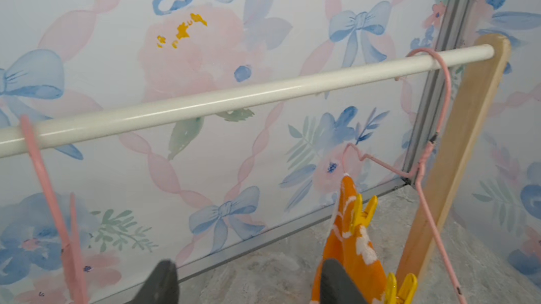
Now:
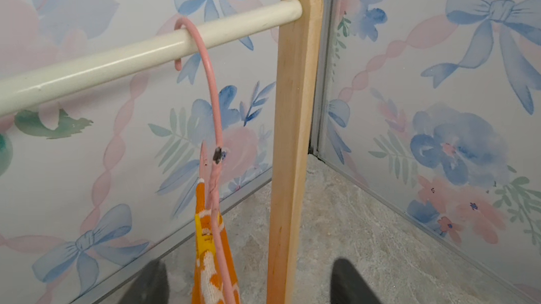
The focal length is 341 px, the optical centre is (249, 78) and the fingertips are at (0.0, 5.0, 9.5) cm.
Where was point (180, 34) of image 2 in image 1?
[423, 58]
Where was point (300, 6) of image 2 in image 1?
[493, 51]
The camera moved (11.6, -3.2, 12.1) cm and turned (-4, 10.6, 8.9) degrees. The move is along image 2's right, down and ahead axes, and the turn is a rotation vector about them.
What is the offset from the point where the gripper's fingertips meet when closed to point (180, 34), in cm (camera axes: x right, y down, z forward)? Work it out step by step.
Match in image 1: (423, 58)
Lens distortion: small
Without the rotation = (423, 58) rotated by (4, -10.6, -8.9) degrees = (344, 16)
Parallax in x = 344 - 180 = 164 px
Pixels from centre = 344 - 249 = 95 px
Depth = (focal length * move right - pixels from centre * move ahead) / parallax = (341 * 11.6 - 95 * 12.1) / 164 = (3955.6 - 1149.5) / 164 = 2806.1 / 164 = 17.1 cm
Right of the camera = (x - centre x) * depth / focal length = (180 - 249) * 17.1 / 341 = -3.5 cm
Down from the camera = (y - centre y) * depth / focal length = (34 - 78) * 17.1 / 341 = -2.2 cm
Offset = (right, down, depth) - fingertips = (-3.5, -2.2, 17.1) - (0.0, 5.0, 9.5) = (-3.5, -7.2, 7.6) cm
Between the fingers? no
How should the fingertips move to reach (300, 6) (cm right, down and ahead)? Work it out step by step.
Match in image 1: (493, 51)
Lens distortion: small
Without the rotation = (493, 51) rotated by (4, -10.6, -8.9) degrees = (402, 1)
Parallax in x = 402 - 300 = 102 px
Pixels from centre = 402 - 249 = 153 px
Depth = (focal length * move right - pixels from centre * move ahead) / parallax = (341 * 11.6 - 153 * 12.1) / 102 = (3955.6 - 1851.3) / 102 = 2104.3 / 102 = 20.6 cm
Right of the camera ≈ 3.1 cm
Down from the camera ≈ -4.1 cm
Offset = (right, down, depth) - fingertips = (3.1, -4.1, 20.6) - (0.0, 5.0, 9.5) = (3.1, -9.1, 11.1) cm
Between the fingers? no
